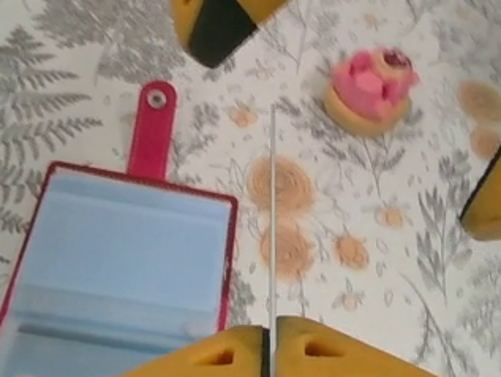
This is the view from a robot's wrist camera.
### Tell me the width of the pink plush toy in the real world. Measure in centimetres. Digits only.
5.3

### How far does the camera sit from the pink plush toy in centimetres? Digits only.
38.8

